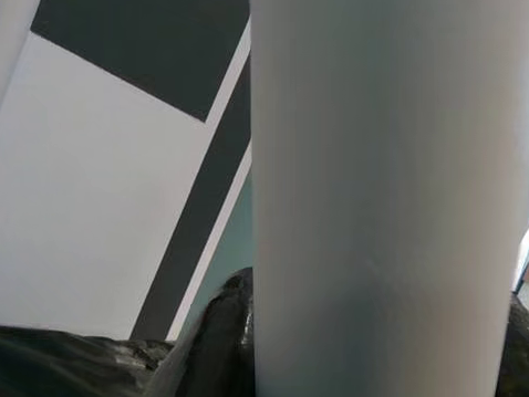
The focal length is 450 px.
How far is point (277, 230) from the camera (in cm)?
5.8
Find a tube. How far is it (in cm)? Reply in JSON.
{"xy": [386, 244], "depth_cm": 5.3}
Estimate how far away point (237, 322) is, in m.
0.067
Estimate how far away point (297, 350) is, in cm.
5.6
